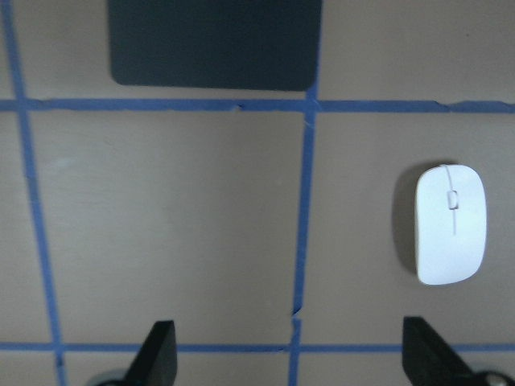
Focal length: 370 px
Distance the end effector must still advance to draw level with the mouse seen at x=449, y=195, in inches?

6.1

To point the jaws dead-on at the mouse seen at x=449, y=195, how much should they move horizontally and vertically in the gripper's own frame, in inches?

right 5.8 and up 1.7

